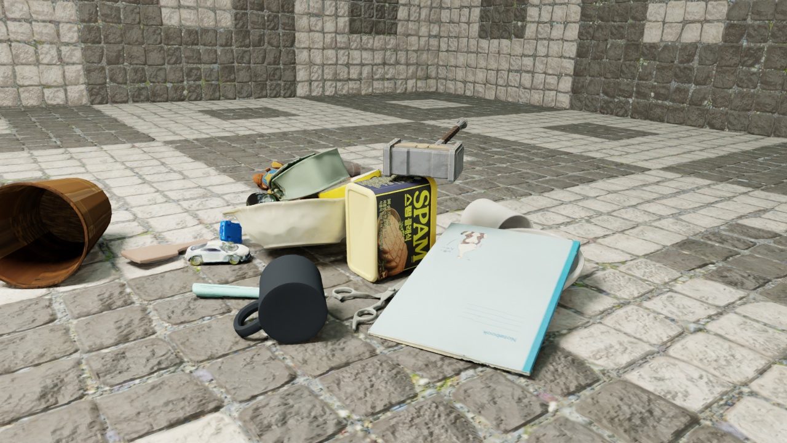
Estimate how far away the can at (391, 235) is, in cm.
77.3
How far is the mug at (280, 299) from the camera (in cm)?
61.6
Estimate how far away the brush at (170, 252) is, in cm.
81.9
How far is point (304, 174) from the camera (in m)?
0.979
